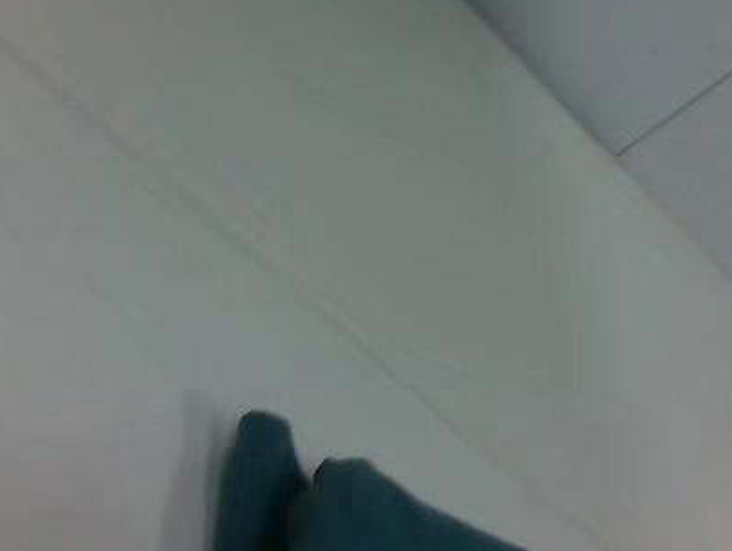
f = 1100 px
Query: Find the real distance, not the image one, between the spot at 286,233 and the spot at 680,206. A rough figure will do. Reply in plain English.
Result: About 71cm.
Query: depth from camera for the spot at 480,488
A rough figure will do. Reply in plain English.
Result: 38cm, roughly.
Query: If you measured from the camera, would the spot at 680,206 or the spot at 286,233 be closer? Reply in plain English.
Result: The spot at 286,233 sits closer.
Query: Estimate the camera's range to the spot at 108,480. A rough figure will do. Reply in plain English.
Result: Approximately 24cm.
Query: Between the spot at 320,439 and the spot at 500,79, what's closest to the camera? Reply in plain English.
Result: The spot at 320,439 is closer to the camera.
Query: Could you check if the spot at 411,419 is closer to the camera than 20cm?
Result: Nope.
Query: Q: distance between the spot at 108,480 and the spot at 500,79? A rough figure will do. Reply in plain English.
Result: I'd say 63cm.
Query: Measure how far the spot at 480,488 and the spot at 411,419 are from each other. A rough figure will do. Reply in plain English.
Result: Straight line: 4cm.
